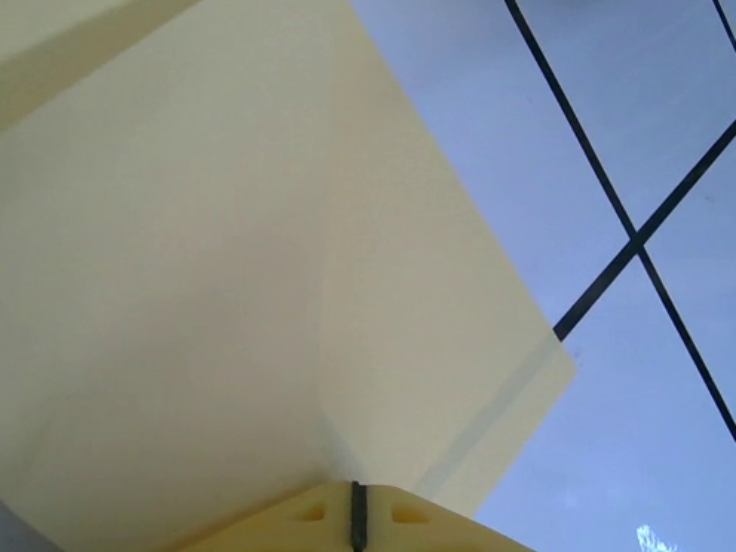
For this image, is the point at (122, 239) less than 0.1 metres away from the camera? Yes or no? yes
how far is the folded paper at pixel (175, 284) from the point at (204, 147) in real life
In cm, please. around 2 centimetres
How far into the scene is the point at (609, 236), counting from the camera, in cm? around 15 centimetres
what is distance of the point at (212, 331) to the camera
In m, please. around 0.09 metres
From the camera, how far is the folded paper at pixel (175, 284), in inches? around 3 inches
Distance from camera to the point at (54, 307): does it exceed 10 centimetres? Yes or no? no
